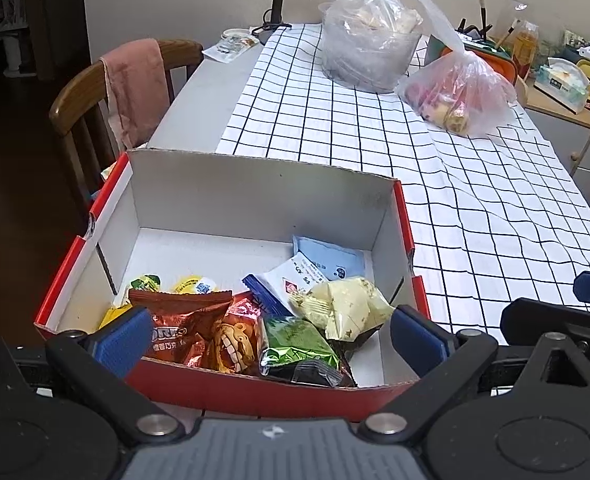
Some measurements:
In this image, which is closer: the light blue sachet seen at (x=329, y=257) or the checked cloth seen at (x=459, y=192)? Of the light blue sachet seen at (x=329, y=257) and the checked cloth seen at (x=459, y=192), the one in front from the camera's view is the light blue sachet.
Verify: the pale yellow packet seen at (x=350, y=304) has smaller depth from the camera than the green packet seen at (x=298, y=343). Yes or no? No
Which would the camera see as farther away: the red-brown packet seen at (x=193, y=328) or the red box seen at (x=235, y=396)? Of the red-brown packet seen at (x=193, y=328) and the red box seen at (x=235, y=396), the one with the larger depth is the red-brown packet.
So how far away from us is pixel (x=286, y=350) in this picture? The z-distance from the camera to pixel (x=286, y=350) is 22.8 centimeters.
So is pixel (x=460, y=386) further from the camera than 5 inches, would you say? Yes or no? No
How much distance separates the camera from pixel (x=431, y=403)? The camera sees pixel (x=431, y=403) at a depth of 6.7 centimeters.
